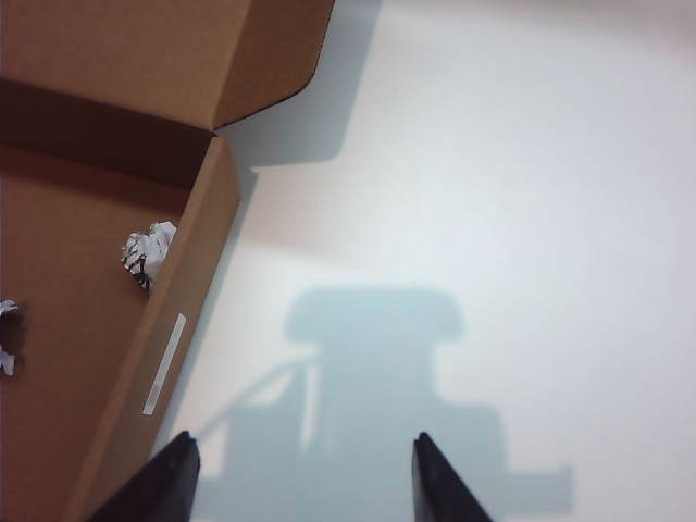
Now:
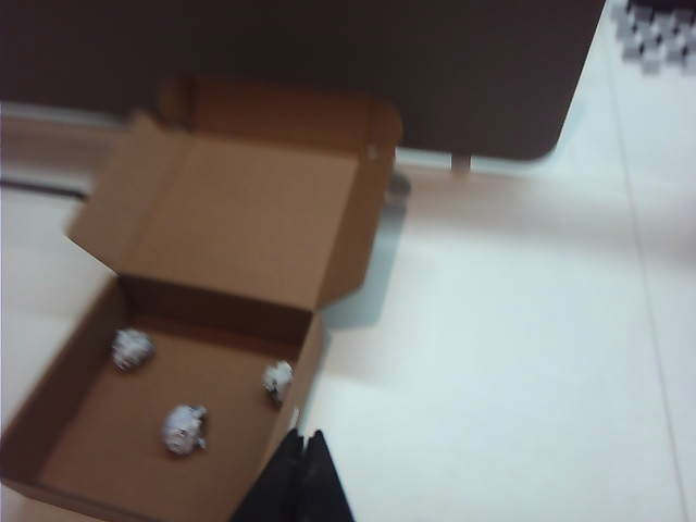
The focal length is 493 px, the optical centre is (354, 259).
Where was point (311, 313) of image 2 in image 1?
[210, 134]
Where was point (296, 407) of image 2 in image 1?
[181, 313]
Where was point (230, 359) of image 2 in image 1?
[64, 209]
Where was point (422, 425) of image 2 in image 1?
[404, 335]
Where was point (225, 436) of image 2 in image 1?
[57, 350]
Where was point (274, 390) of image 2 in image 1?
[141, 273]
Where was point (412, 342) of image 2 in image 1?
[395, 191]
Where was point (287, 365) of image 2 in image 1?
[170, 228]
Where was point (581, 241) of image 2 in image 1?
[678, 31]
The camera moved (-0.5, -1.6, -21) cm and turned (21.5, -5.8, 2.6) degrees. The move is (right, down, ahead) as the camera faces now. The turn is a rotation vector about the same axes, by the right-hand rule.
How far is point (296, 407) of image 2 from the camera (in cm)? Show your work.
Same point in image 1: (181, 313)
Lens distortion: small
Corrected for the turn = (181, 313) rotated by (-21.5, 5.8, -2.6) degrees = (226, 521)
Shift in y = 521 - 407 = 114 px
Pixels from centre = 521 - 259 = 262 px
Depth = (focal length * move down - pixels from centre * move ahead) / shift = (493 * (-1.6) - 262 * (-21)) / 114 = (-788.8 - (-5502)) / 114 = 4713.2 / 114 = 41.3 cm
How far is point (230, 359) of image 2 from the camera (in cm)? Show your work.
Same point in image 1: (64, 209)
Lens distortion: small
Corrected for the turn = (64, 209) rotated by (-21.5, 5.8, -2.6) degrees = (121, 408)
Shift in x = 121 - 230 = -109 px
Pixels from centre = 121 - 354 = -233 px
Depth = (focal length * move right - pixels from centre * move ahead) / shift = (493 * (-0.5) - (-233) * (-21)) / (-109) = (-246.5 - 4893) / (-109) = -5139.5 / (-109) = 47.2 cm
